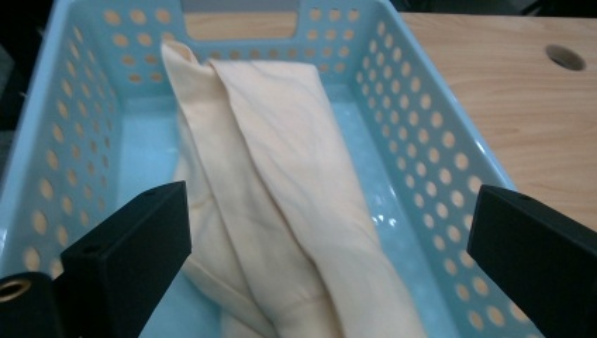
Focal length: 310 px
camera to the surface at (141, 237) distance pls
Use m. A rough figure will do. Number only. Answer: 0.07
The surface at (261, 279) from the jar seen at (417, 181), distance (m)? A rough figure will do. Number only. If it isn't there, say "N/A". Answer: N/A
